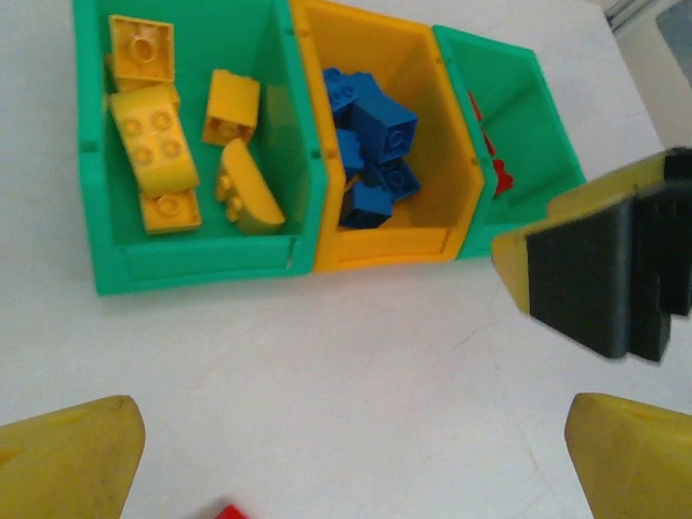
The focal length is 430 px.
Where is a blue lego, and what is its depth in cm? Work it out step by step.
Location: (383, 124)
Opposite edges: (379, 96), (391, 159)
Size in the image = √((391 − 379)² + (159 − 96)²) = 64 px
Physical size ≈ 4.7 cm
Distance = focal length × physical size ÷ size in the image = 430 × 4.7 ÷ 64 = 31.6 cm
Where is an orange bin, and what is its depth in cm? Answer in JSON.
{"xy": [351, 40], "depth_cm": 31.5}
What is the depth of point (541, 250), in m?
0.165
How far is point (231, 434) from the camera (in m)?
0.248
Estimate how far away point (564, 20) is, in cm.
61.8
